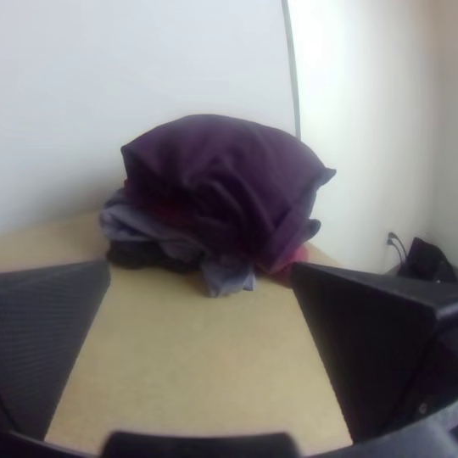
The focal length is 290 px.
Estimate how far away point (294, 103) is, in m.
0.76
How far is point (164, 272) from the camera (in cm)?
33.8
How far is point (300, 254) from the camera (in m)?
0.30
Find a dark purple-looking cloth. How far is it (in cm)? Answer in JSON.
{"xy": [226, 175], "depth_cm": 27.1}
